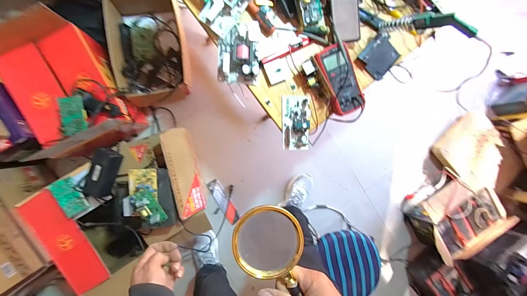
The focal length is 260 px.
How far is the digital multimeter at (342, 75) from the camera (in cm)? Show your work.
Endpoints: (327, 46), (351, 112)
Physical size ≈ 19.0 cm
Apparent size = sqrt((351 - 327)^2 + (112 - 46)^2) = 70 px
Distance = focal length * physical size / apparent size = 260 * 19.0 / 70 = 70.6 cm
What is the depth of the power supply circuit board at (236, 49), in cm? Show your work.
Endpoints: (239, 23), (239, 83)
Physical size ≈ 15.7 cm
Apparent size = 83 - 23 = 60 px
Distance = focal length * physical size / apparent size = 260 * 15.7 / 60 = 68.0 cm
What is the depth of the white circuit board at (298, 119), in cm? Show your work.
Endpoints: (296, 95), (296, 150)
Physical size ≈ 15.0 cm
Apparent size = 150 - 95 = 55 px
Distance = focal length * physical size / apparent size = 260 * 15.0 / 55 = 70.9 cm
